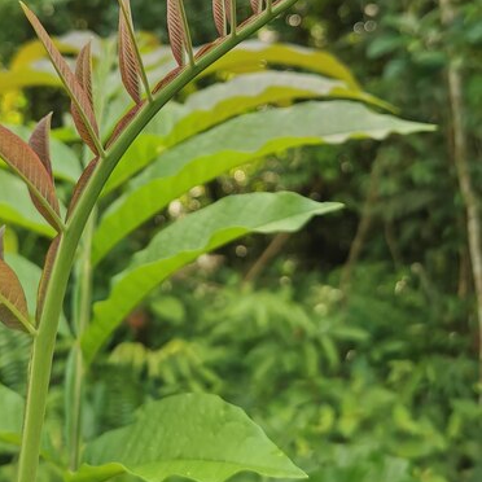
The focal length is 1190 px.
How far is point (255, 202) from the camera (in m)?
0.753
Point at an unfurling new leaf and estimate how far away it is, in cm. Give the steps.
Pixel: (70, 87)
Edges: (22, 3), (103, 154)
Apparent size = sqrt((103 - 22)^2 + (154 - 3)^2) = 171 px
Actual size: about 7.4 cm
Distance = focal length * actual size / apparent size = 1190 * 7.4 / 171 = 51.5 cm
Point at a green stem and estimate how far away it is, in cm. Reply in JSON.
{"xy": [79, 360], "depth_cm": 80.8}
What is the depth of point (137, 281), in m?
0.731
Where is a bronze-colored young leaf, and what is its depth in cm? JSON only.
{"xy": [127, 38], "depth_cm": 51.1}
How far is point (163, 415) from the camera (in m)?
0.693
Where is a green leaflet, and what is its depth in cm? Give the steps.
Pixel: (236, 153)
Edges: (96, 231), (425, 125)
Apparent size = sqrt((425 - 96)^2 + (231 - 125)^2) = 346 px
Actual size: about 24.4 cm
Distance = focal length * actual size / apparent size = 1190 * 24.4 / 346 = 83.9 cm
